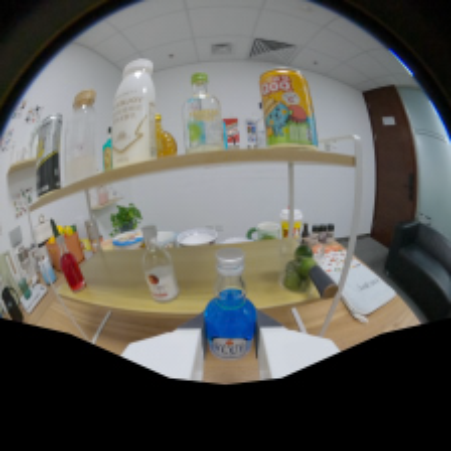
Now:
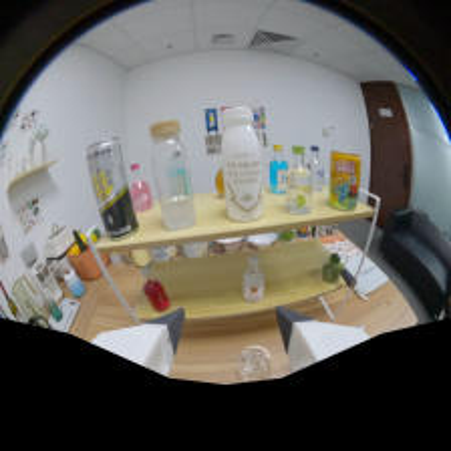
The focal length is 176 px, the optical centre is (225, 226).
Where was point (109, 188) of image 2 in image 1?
[42, 151]
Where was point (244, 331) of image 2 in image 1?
hidden
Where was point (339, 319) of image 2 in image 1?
hidden
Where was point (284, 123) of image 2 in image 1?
hidden
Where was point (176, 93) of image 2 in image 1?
[176, 104]
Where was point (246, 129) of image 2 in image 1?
[134, 74]
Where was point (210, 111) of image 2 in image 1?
hidden
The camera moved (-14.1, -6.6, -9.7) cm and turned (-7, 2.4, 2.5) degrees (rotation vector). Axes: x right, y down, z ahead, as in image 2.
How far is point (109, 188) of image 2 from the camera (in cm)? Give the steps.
Match in image 1: (42, 151)
Lens distortion: too large to triangulate
Estimated depth ≈ 19.0 cm
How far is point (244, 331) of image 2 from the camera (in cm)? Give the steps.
Match in image 1: hidden, so can't triangulate
Estimated depth ≈ 40.6 cm
